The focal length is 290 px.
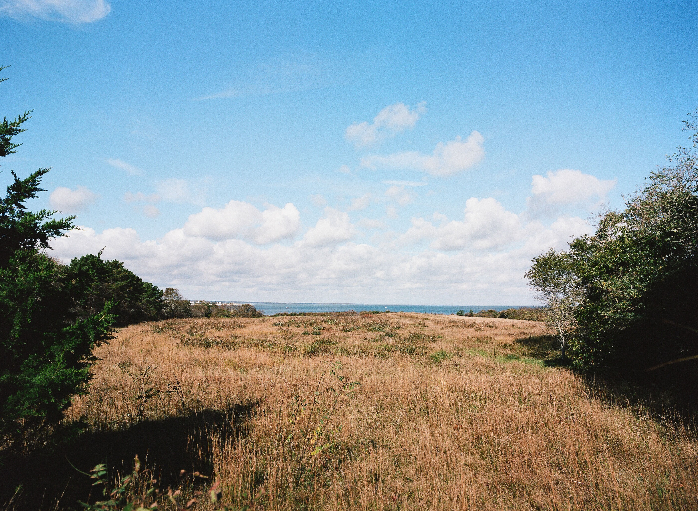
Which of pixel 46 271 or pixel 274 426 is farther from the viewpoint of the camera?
pixel 274 426

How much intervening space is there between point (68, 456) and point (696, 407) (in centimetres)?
1424

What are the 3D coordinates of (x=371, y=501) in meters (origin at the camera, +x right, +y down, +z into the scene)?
(0.31, 3.38, 3.98)

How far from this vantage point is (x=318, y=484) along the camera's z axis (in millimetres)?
4340

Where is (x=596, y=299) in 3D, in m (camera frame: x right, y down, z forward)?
(10.67, 1.90, 12.48)

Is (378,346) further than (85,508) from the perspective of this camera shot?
Yes

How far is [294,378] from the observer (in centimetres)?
938

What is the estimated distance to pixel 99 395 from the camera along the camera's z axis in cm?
743

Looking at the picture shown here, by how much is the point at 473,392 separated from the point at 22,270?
998 cm

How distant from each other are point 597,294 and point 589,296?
1.38m

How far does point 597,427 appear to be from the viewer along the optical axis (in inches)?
248

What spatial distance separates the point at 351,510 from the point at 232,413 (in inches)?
161

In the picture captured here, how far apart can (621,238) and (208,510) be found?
16.4 metres

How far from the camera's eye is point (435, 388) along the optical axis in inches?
338

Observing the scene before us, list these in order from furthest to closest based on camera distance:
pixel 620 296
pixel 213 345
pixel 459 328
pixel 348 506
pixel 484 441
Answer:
pixel 459 328
pixel 213 345
pixel 620 296
pixel 484 441
pixel 348 506

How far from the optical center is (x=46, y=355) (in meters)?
3.20

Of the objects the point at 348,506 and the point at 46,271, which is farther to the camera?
the point at 348,506

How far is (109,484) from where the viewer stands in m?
4.14

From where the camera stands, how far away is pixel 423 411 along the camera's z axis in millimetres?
7359

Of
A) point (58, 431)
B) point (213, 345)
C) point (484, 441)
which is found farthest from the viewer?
point (213, 345)

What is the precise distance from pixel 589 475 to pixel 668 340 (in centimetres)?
710

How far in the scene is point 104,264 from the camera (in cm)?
395

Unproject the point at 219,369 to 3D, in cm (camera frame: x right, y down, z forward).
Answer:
(-505, 444, 1130)
